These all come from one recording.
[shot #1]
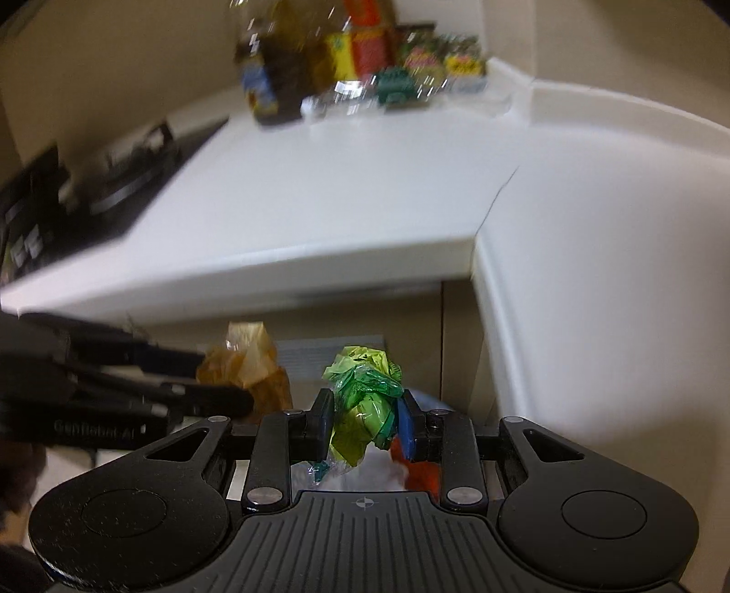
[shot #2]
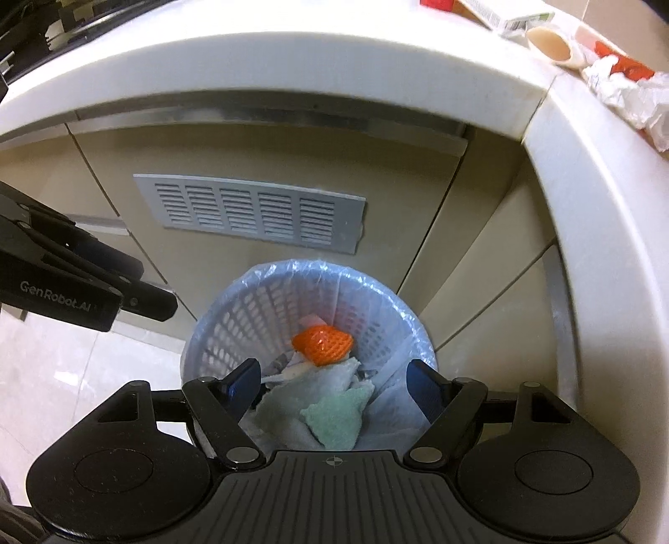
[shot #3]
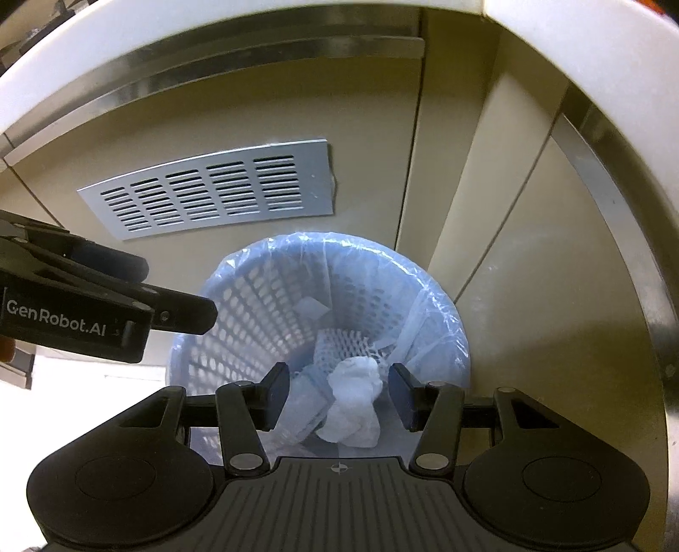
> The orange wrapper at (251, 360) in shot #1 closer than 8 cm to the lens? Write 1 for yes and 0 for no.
0
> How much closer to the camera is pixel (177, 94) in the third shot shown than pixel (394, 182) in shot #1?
12.6 cm
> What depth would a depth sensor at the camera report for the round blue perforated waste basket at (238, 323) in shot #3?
30.8 cm
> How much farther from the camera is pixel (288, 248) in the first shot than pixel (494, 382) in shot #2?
6.0 cm
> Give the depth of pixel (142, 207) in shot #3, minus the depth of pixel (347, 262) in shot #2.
-8.9 cm
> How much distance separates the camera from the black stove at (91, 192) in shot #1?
53.0 cm
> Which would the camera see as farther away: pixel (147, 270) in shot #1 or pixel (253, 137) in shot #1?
pixel (253, 137) in shot #1
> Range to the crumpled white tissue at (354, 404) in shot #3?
38.7 cm
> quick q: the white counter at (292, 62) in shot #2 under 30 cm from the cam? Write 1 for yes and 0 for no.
1
